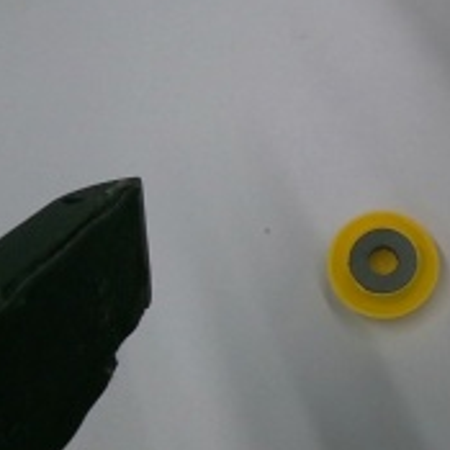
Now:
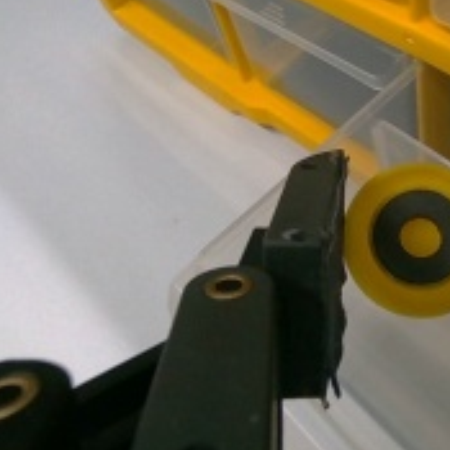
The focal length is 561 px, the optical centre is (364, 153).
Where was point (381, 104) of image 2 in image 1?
out of view
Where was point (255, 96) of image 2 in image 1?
out of view
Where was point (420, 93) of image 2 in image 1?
out of view
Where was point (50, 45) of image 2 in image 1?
out of view
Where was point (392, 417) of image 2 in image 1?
out of view
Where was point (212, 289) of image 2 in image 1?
on the gripper
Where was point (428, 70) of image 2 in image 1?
out of view
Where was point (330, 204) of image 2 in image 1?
on the gripper
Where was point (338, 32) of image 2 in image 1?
out of view
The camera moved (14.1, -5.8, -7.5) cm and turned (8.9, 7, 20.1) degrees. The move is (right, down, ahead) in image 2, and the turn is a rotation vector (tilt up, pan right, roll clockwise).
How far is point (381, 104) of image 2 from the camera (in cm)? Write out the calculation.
Match in image 1: out of view, so can't triangulate
Depth ≈ 17.0 cm
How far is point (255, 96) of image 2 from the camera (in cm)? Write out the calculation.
Match in image 1: out of view, so can't triangulate
Depth ≈ 29.0 cm
